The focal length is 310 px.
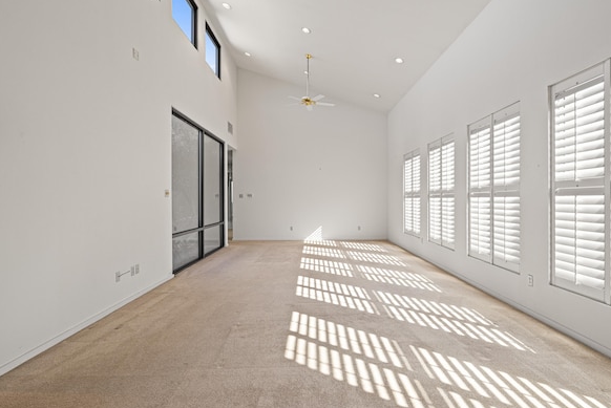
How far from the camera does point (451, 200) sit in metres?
4.86

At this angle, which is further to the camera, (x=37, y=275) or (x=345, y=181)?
(x=345, y=181)

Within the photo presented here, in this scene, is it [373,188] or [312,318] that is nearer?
[312,318]

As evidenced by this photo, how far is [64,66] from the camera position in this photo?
2710 mm

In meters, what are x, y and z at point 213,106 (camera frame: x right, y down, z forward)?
(-2.01, -2.15, 6.80)

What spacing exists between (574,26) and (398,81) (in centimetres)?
429

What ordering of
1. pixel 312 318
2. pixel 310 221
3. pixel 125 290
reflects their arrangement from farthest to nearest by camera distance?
pixel 310 221, pixel 125 290, pixel 312 318

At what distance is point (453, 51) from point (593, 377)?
4.53 meters

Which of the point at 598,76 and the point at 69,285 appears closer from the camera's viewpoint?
the point at 598,76

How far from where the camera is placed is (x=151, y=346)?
255cm

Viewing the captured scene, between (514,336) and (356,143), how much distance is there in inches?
281

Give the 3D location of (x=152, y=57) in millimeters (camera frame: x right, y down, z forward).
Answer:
(-2062, -1991, 4208)

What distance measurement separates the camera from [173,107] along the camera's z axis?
15.8 ft

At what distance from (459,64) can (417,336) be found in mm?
3998

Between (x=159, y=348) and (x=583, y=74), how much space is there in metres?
4.10

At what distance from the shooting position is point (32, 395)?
1.93 meters

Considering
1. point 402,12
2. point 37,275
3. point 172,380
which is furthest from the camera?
point 402,12

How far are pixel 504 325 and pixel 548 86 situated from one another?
7.49ft

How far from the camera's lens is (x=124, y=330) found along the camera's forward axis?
2885mm

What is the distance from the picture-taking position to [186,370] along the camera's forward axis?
2.16 m

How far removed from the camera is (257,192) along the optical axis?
907 cm

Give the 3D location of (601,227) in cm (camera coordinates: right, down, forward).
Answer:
(227, 18, 228)

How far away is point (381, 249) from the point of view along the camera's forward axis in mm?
7444
